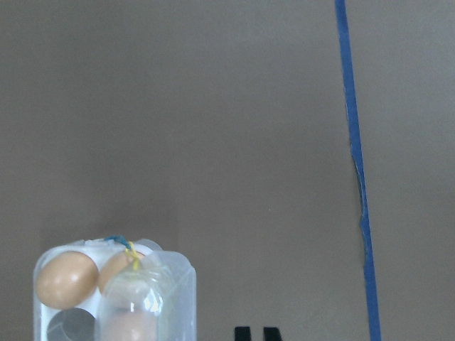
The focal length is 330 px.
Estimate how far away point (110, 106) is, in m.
0.307
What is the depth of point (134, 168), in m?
0.306
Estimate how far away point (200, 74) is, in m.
0.309
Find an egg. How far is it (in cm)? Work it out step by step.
Position in the image: (67, 280)
Endpoints: (50, 260), (83, 301)
Apparent size = √((83 - 50)² + (301 - 260)²) = 53 px
Real size ≈ 4.2 cm
Distance = focal length × real size / apparent size = 330 × 4.2 / 53 = 26.2 cm
